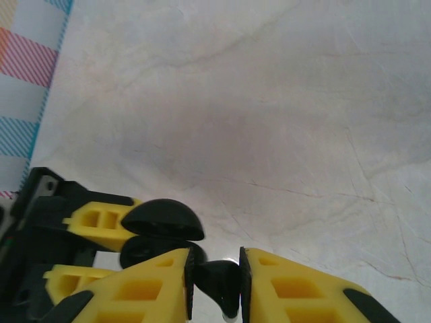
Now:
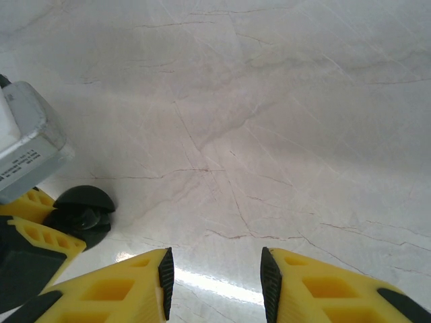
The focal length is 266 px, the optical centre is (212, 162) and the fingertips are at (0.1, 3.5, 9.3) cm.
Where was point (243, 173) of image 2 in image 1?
[418, 213]
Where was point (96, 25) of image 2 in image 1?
[280, 53]
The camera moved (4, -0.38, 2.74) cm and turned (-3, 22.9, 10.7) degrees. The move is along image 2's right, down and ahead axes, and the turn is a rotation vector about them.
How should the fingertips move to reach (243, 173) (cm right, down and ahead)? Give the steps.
In image 1: (418, 213)
Lens distortion: small
Without the rotation = (418, 213) rotated by (3, -22.9, -10.7) degrees = (286, 168)
Shift in x = 286 - 243 = 43 px
Pixels from centre = 286 - 212 = 74 px
Depth = (focal length * move right - pixels from centre * move ahead) / shift = (266 * 4 - 74 * 2.74) / 43 = (1064 - 202.76) / 43 = 861.24 / 43 = 20.0 cm
Right of the camera = (x - centre x) * depth / focal length = (243 - 212) * 20.0 / 266 = 2.3 cm
Down from the camera = (y - centre y) * depth / focal length = (173 - 162) * 20.0 / 266 = 0.8 cm
From the fingertips = (right, down, depth) - fingertips = (2.3, 0.8, 20.0) - (0.1, 3.5, 9.3) = (2.2, -2.7, 10.7) cm
If I closed now, would that point be between the fingertips? no
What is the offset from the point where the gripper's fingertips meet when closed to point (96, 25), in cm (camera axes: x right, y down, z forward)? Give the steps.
In image 1: (280, 53)
Lens distortion: small
Without the rotation = (280, 53) rotated by (3, -22.9, -10.7) degrees = (150, 36)
Shift in x = 150 - 96 = 54 px
Pixels from centre = 150 - 212 = -62 px
Depth = (focal length * move right - pixels from centre * move ahead) / shift = (266 * 4 - (-62) * 2.74) / 54 = (1064 - (-169.88)) / 54 = 1233.88 / 54 = 22.8 cm
Right of the camera ~ -10.1 cm
Down from the camera ~ -11.9 cm
From the fingertips = (right, down, depth) - fingertips = (-10.1, -11.9, 22.8) - (0.1, 3.5, 9.3) = (-10.2, -15.4, 13.5) cm
If I closed now, would that point be between the fingertips? no
